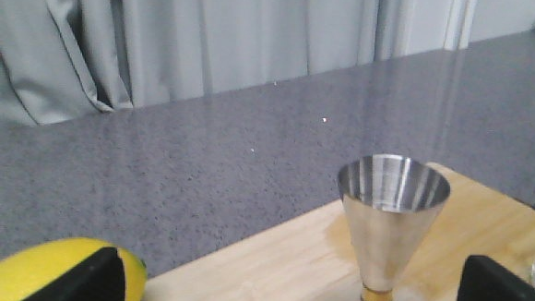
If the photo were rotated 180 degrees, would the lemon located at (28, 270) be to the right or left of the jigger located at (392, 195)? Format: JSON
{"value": "right"}
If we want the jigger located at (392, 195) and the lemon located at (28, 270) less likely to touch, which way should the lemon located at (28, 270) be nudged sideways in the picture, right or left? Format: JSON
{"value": "left"}
